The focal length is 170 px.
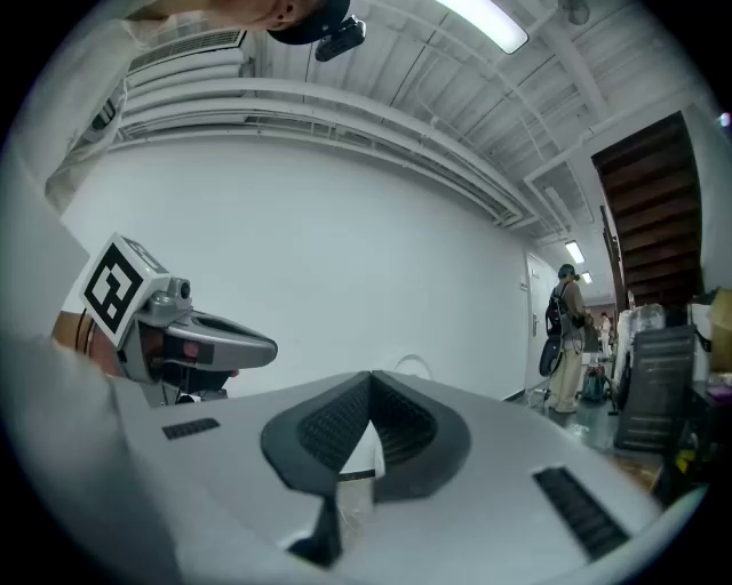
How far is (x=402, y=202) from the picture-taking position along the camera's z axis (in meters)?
1.33

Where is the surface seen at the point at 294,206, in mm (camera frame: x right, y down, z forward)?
(-490, -540, 1027)

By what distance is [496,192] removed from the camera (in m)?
1.34

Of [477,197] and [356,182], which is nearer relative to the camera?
[356,182]

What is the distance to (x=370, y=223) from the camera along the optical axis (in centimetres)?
119.7

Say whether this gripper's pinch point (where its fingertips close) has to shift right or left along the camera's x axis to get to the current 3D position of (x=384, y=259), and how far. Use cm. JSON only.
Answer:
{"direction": "right", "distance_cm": 12.0}

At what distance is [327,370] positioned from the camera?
94.9 centimetres

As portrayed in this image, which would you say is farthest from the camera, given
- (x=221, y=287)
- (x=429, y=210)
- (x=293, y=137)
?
(x=429, y=210)

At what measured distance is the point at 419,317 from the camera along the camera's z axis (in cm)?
121.3

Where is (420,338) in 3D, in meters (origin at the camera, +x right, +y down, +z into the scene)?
(0.372, 0.369, 1.187)

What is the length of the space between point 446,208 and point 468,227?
315 mm

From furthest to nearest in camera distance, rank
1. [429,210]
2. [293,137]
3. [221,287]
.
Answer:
[429,210] → [293,137] → [221,287]

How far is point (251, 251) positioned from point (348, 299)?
66.3 centimetres

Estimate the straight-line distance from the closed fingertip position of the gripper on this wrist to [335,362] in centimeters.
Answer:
97.3

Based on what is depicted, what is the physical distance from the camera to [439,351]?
1.23 metres

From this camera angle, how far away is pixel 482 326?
144.0 cm

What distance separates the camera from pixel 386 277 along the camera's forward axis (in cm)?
117.2

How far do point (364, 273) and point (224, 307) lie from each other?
873mm

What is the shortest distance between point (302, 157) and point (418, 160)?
971 mm

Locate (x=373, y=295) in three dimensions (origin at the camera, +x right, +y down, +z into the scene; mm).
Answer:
(31, 50, 1122)

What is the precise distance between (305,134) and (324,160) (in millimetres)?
267

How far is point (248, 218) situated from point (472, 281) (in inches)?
73.22

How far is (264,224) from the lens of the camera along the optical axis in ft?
3.11

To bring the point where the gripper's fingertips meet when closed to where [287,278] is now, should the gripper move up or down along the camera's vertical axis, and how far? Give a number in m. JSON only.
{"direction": "up", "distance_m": 0.109}

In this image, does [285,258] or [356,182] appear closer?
[285,258]

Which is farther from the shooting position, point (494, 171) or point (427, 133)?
point (494, 171)

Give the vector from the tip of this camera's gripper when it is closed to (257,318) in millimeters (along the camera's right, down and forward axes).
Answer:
(-617, 119, 760)
